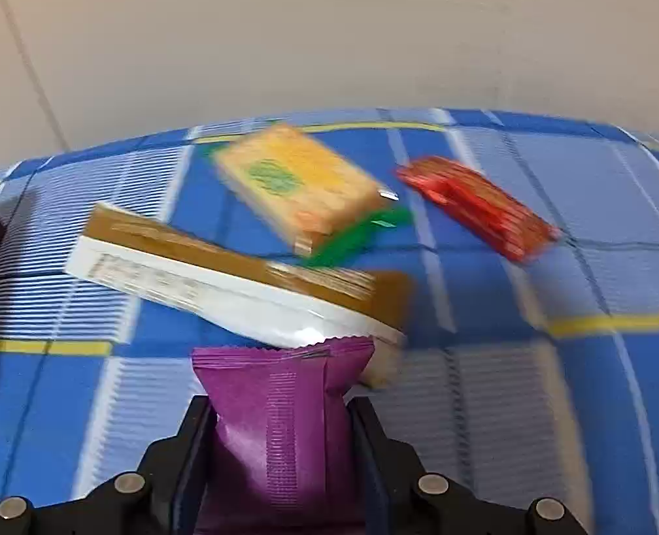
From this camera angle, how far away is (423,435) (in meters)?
0.119

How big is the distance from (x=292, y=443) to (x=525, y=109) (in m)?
0.340

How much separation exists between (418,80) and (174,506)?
31.8 centimetres

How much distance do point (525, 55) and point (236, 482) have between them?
0.351 m

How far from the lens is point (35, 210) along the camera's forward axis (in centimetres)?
21.5

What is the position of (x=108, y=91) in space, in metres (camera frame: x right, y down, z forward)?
(-0.176, -0.150, 0.270)

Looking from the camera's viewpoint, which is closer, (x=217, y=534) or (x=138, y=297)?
(x=217, y=534)

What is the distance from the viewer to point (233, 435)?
0.308ft

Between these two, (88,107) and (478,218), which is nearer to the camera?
(478,218)

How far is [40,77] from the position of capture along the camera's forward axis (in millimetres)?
244

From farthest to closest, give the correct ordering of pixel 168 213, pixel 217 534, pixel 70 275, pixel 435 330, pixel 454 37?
pixel 454 37, pixel 168 213, pixel 70 275, pixel 435 330, pixel 217 534

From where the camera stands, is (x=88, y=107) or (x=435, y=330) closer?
(x=435, y=330)

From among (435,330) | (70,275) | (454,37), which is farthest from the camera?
(454,37)

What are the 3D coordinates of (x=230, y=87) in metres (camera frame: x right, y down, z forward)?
(-0.073, -0.143, 0.284)

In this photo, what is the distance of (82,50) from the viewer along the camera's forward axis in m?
0.238

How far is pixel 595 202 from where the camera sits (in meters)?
0.194

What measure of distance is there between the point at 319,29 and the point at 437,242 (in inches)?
7.49

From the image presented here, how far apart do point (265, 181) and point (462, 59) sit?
0.209m

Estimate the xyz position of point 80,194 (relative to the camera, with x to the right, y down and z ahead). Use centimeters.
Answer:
(-16.0, -5.1, 22.2)

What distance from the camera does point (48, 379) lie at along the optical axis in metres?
0.133

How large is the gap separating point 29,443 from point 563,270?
0.789ft

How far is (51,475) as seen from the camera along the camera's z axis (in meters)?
0.105

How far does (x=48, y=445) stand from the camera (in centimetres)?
11.3
